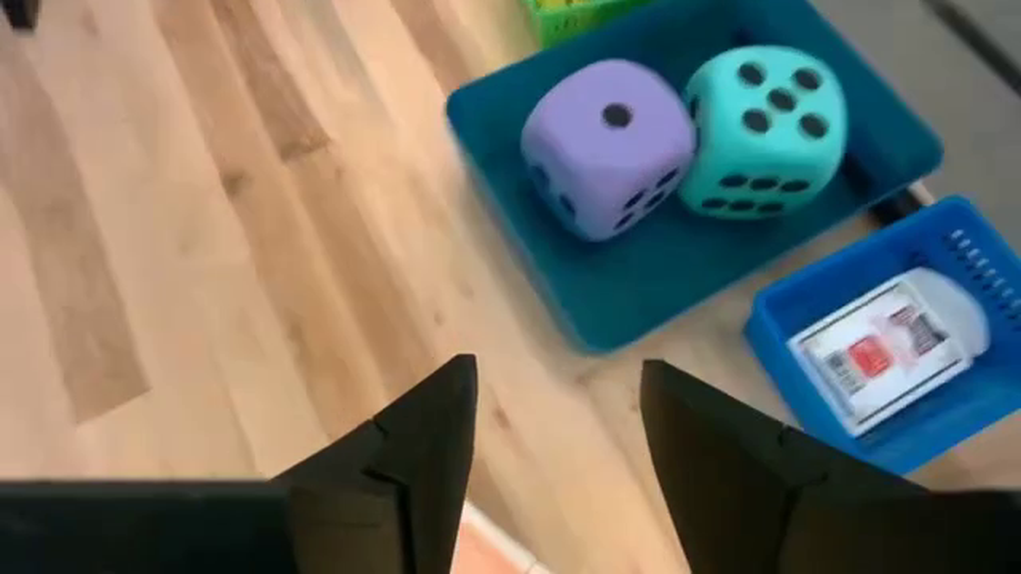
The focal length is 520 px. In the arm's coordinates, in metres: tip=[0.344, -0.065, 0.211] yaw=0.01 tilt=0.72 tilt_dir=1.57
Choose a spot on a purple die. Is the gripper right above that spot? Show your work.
Purple die: at (608, 137)
Going straight down, the gripper lands at: (525, 447)
Error right in the picture: about 0.045 m
Error up in the picture: about 0.159 m
Picture right, in the arm's axes = (cos(yaw), sin(yaw)) = (cos(0.01), sin(0.01)) = (1.000, 0.010)
Picture up, in the arm's axes = (-sin(yaw), cos(yaw)) = (-0.010, 1.000)
Move = error right * picture right + error up * picture up = 0.045 * (1.000, 0.010) + 0.159 * (-0.010, 1.000) = (0.043, 0.159) m
Target = tip + move = (0.344, -0.065) + (0.043, 0.159) = (0.387, 0.094) m
Length of the move = sqrt(0.043^2 + 0.159^2) = 0.165 m
Lined up (within 0.02 m)? 0.165 >= 0.02, so no
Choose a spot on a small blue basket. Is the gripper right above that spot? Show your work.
Small blue basket: at (945, 238)
Going straight down, the gripper lands at: (525, 447)
Error right in the picture: about 0.261 m
Error up in the picture: about 0.121 m
Picture right, in the arm's axes = (cos(yaw), sin(yaw)) = (cos(0.01), sin(0.01)) = (1.000, 0.010)
Picture up, in the arm's axes = (-sin(yaw), cos(yaw)) = (-0.010, 1.000)
Move = error right * picture right + error up * picture up = 0.261 * (1.000, 0.010) + 0.121 * (-0.010, 1.000) = (0.260, 0.124) m
Target = tip + move = (0.344, -0.065) + (0.260, 0.124) = (0.604, 0.059) m
Length of the move = sqrt(0.260^2 + 0.124^2) = 0.288 m
Lined up (within 0.02 m)? 0.288 >= 0.02, so no
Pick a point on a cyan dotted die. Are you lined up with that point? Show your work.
Cyan dotted die: at (763, 96)
Going straight down, the gripper lands at: (525, 447)
Error right in the picture: about 0.136 m
Error up in the picture: about 0.189 m
Picture right, in the arm's axes = (cos(yaw), sin(yaw)) = (cos(0.01), sin(0.01)) = (1.000, 0.010)
Picture up, in the arm's axes = (-sin(yaw), cos(yaw)) = (-0.010, 1.000)
Move = error right * picture right + error up * picture up = 0.136 * (1.000, 0.010) + 0.189 * (-0.010, 1.000) = (0.134, 0.190) m
Target = tip + move = (0.344, -0.065) + (0.134, 0.190) = (0.478, 0.125) m
Length of the move = sqrt(0.134^2 + 0.190^2) = 0.232 m
Lined up (within 0.02 m)? 0.232 >= 0.02, so no
